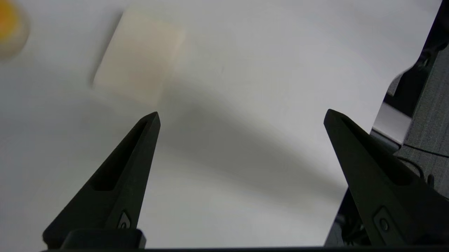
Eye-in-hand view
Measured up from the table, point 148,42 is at 0.025 m.
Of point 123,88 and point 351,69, point 123,88 is higher.
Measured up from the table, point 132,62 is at 0.026 m.
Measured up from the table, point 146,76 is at 0.026 m.
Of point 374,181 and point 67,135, point 67,135 is lower.
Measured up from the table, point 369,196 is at 0.161 m.
